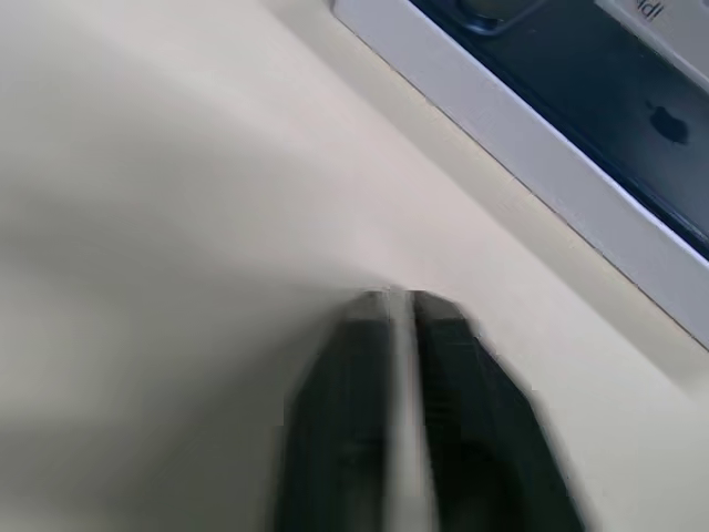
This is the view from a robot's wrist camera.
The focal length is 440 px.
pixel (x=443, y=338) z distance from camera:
74 mm
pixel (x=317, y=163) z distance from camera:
110 mm
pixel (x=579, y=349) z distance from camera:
112 mm
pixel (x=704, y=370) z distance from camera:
120 mm
